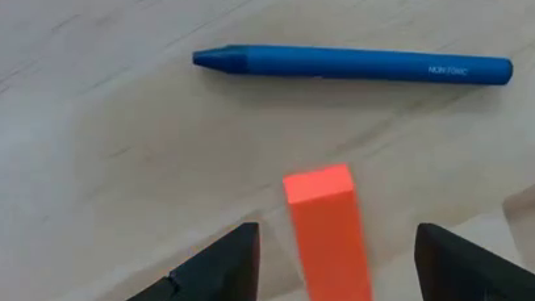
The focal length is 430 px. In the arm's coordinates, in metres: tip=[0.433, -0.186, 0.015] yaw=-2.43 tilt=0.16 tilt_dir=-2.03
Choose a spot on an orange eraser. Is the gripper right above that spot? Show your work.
Orange eraser: pixel (327, 243)
Spot straight below the gripper: (328, 212)
Gap right in the image ~ 0.000 m
Gap up in the image ~ -0.011 m
Image right, in the arm's axes = (cos(yaw), sin(yaw)) = (cos(-2.43), sin(-2.43)) = (-0.757, -0.653)
Image up, in the arm's axes = (-sin(yaw), cos(yaw)) = (0.653, -0.757)
Move = gap right * image right + gap up * image up = 0.000 * (-0.757, -0.653) + (-0.011) * (0.653, -0.757) = (-0.007, 0.008) m
Target = tip + move = (0.433, -0.186) + (-0.007, 0.008) = (0.426, -0.178) m
Length of the move = sqrt((-0.007)**2 + 0.008**2) = 0.011 m
Lined up (within 0.02 m)? 0.011 < 0.02, so yes
